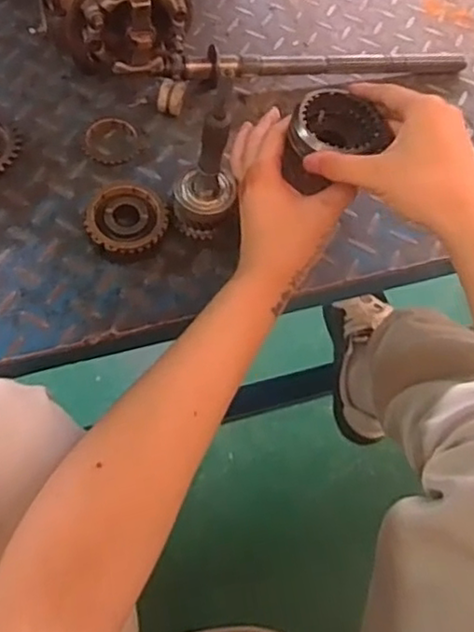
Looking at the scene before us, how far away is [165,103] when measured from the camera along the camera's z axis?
55.7 centimetres

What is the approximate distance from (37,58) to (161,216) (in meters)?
0.240

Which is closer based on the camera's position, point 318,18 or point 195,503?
point 318,18

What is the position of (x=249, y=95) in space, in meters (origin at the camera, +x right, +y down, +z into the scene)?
(0.012, -0.224, 0.605)

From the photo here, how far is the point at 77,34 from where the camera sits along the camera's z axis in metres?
0.513

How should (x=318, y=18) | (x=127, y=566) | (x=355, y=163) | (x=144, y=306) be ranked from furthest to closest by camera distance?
(x=318, y=18) → (x=144, y=306) → (x=355, y=163) → (x=127, y=566)

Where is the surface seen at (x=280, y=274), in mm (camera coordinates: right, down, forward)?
(29, -33, 461)

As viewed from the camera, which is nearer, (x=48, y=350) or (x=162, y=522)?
(x=162, y=522)

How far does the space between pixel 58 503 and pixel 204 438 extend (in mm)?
100

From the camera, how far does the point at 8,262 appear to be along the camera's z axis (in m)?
0.496

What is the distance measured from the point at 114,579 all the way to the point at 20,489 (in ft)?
0.263

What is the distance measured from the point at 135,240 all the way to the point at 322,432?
782 mm

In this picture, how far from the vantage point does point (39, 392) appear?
0.427m

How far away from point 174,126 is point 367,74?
0.708ft

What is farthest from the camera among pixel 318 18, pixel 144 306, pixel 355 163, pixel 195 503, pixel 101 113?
pixel 195 503

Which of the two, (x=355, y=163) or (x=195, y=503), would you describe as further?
(x=195, y=503)

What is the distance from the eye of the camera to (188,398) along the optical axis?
40.1 cm

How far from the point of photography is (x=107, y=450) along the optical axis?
1.207 ft

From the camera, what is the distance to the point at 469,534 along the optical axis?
455mm

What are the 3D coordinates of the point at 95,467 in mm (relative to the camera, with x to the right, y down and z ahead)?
(-80, 79, 360)

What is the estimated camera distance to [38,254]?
50.4 centimetres

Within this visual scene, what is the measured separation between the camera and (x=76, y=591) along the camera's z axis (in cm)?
33.0

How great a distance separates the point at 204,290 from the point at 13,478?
0.204m
